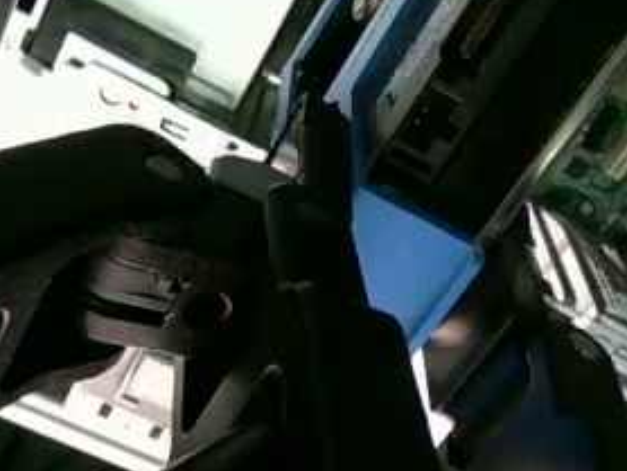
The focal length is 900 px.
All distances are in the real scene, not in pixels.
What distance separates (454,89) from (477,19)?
1.1 centimetres

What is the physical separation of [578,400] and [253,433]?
0.047 m

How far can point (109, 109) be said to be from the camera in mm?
343

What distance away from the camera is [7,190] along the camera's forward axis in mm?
92

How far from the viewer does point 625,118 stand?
19.33 inches

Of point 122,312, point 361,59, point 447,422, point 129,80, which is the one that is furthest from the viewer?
point 129,80

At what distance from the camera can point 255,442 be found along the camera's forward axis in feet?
0.275

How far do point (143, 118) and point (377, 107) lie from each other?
8.19 inches

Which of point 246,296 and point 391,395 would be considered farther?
point 246,296

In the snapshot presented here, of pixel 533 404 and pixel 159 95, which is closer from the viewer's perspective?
pixel 533 404

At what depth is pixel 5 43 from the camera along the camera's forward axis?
1.103ft

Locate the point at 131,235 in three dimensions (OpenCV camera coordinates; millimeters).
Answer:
(-21, 0, 102)

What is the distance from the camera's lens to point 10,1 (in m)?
0.328

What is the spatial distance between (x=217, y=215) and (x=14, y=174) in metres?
0.028

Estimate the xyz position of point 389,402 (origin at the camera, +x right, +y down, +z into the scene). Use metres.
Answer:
(0.007, 0.016, 0.086)

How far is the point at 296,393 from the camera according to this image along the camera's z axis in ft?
0.283

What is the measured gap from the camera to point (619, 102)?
0.487 meters
